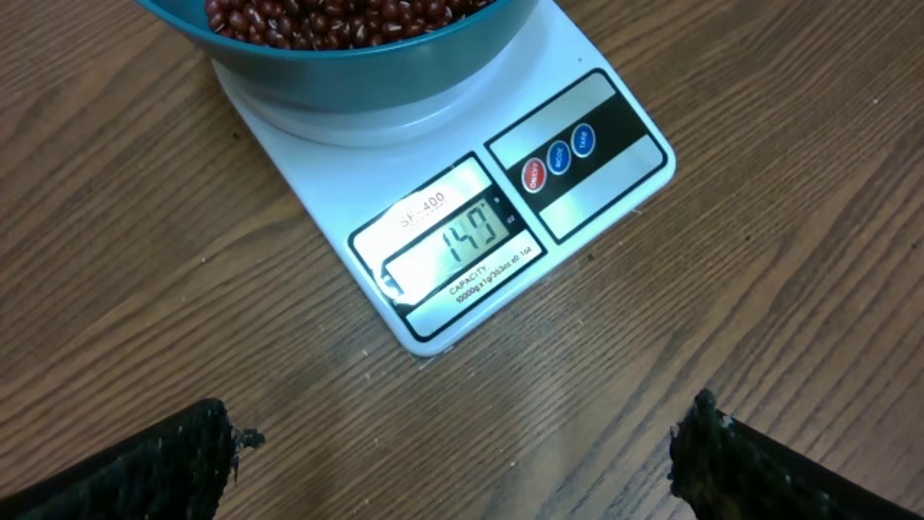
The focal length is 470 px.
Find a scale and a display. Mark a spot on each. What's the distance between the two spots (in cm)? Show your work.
Scale: pixel (459, 187), depth ≈ 20.6 cm
Display: pixel (472, 231), depth ≈ 20.4 cm
Offset across the image ≈ 2.1 cm
Depth offset = 20.6 - 20.4 = 0.2 cm
Straight-line distance = √(offset across the image² + depth offset²) = √(2.1² + 0.2²) = 2.1 cm
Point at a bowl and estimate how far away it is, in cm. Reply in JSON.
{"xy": [370, 78], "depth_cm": 14.4}
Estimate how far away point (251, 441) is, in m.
0.200
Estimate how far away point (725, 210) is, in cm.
22.7
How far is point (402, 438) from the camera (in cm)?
20.2
